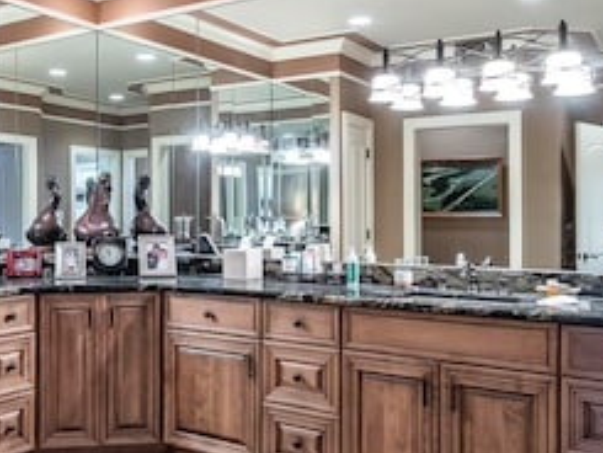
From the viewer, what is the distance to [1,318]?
316 centimetres

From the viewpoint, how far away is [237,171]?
4.27 metres

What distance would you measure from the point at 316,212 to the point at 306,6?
3.73 feet

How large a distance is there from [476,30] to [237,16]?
136 cm

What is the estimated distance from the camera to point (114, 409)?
11.5ft

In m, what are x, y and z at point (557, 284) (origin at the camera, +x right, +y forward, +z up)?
(1.11, 3.29, -0.25)

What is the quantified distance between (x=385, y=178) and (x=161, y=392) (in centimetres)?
163

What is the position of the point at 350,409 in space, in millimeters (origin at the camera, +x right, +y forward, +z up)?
(189, 3065, -786)

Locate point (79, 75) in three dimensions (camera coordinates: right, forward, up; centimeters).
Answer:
(-141, 419, 95)

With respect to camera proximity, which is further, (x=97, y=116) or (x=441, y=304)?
(x=97, y=116)

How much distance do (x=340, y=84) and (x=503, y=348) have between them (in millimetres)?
1785

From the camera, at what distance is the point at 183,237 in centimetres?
436

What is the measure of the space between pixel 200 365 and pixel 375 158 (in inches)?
56.4

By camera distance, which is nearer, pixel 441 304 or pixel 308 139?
pixel 441 304

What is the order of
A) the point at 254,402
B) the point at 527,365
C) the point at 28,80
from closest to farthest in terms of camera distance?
the point at 527,365 < the point at 254,402 < the point at 28,80

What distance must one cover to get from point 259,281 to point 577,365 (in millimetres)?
1625

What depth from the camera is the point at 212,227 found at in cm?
432

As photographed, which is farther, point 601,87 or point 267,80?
point 267,80

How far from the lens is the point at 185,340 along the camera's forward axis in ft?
11.5

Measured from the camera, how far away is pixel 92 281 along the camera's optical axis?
369 cm

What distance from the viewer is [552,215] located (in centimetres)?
338

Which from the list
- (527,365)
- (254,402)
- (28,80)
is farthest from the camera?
(28,80)

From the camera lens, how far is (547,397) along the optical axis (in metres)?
2.70
